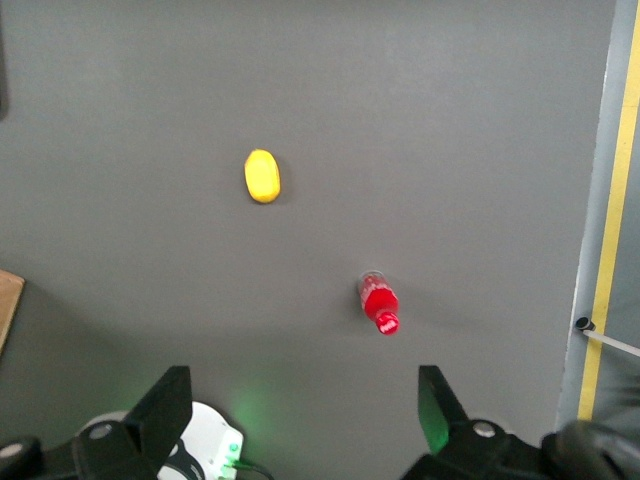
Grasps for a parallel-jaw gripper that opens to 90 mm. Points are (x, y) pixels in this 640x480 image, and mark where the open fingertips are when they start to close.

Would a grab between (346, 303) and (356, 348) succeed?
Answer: No

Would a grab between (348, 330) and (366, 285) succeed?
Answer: No

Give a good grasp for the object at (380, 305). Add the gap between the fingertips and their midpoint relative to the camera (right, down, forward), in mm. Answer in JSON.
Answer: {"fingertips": [[358, 307], [410, 325]], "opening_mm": 73, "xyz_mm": [78, 101, 509]}

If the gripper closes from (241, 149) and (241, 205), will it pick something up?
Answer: No

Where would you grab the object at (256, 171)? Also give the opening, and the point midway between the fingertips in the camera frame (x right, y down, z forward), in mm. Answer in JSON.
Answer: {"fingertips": [[242, 179], [285, 174]], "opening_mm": 69, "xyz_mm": [-98, -103, 623]}

